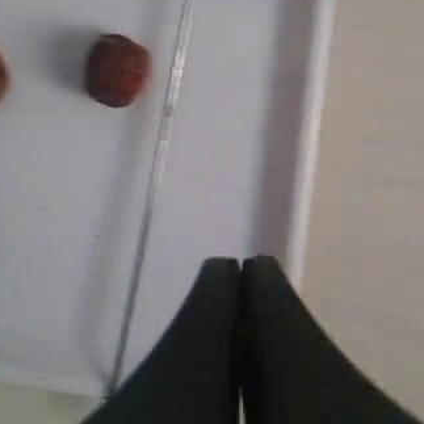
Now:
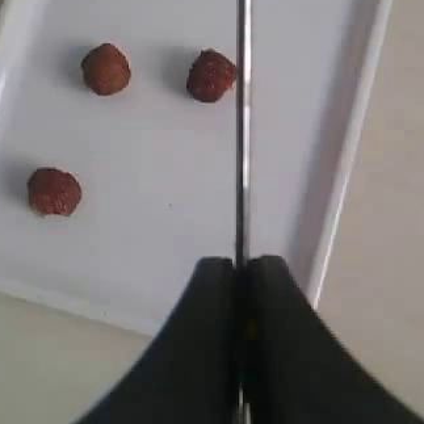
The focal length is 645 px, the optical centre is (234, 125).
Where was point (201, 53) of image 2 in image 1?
[99, 38]
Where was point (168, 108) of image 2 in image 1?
[68, 113]
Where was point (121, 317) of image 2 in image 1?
[57, 376]
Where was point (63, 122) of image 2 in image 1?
out of view
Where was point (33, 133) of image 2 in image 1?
out of view
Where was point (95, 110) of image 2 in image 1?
out of view
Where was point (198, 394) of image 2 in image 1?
on the gripper
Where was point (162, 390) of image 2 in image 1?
on the gripper
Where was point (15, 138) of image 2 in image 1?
out of view
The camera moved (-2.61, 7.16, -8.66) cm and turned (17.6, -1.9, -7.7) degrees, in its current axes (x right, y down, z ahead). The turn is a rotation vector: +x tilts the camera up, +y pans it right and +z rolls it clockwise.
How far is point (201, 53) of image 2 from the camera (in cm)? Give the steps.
In image 1: (99, 38)
Lens distortion: small
With the camera's turn undone = (99, 38) rotated by (-17.6, 1.9, 7.7) degrees = (120, 221)
Disparity in y = 221 − 53 = 168 px
Pixels from centre = 221 − 125 = 96 px
Depth = (focal length × move down − pixels from centre × move ahead) / disparity = (645 × 7.16 − 96 × (-8.66)) / 168 = (4618.2 − (-831.36)) / 168 = 5449.56 / 168 = 32.4 cm
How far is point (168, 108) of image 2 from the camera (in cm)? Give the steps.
In image 1: (68, 113)
Lens distortion: small
With the camera's turn undone = (68, 113) rotated by (-17.6, 1.9, 7.7) degrees = (75, 293)
Disparity in y = 293 − 108 = 185 px
Pixels from centre = 293 − 125 = 168 px
Depth = (focal length × move down − pixels from centre × move ahead) / disparity = (645 × 7.16 − 168 × (-8.66)) / 185 = (4618.2 − (-1454.88)) / 185 = 6073.08 / 185 = 32.8 cm
